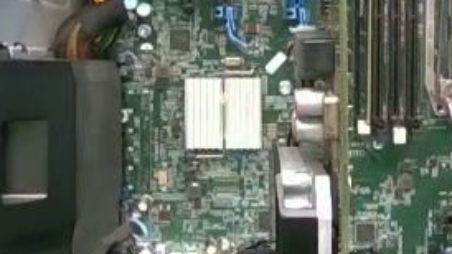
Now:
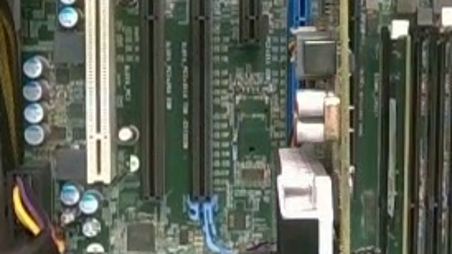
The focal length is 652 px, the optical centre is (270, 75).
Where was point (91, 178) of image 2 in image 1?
out of view
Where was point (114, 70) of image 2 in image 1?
out of view
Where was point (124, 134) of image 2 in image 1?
out of view
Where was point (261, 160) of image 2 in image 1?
out of view
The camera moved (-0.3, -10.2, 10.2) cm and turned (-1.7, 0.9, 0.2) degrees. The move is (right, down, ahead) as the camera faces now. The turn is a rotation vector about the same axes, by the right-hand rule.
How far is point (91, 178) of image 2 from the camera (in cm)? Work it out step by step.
In image 1: out of view, so can't triangulate
Depth by eye: about 25.9 cm
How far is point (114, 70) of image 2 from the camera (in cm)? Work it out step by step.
In image 1: out of view, so can't triangulate
Depth by eye: about 26.9 cm
